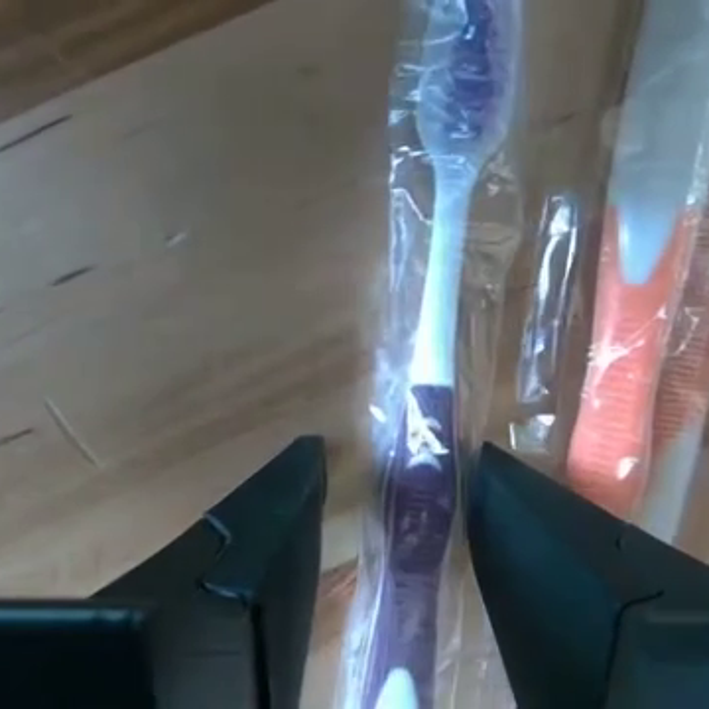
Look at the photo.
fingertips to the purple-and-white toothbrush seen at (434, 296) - 3.2 centimeters
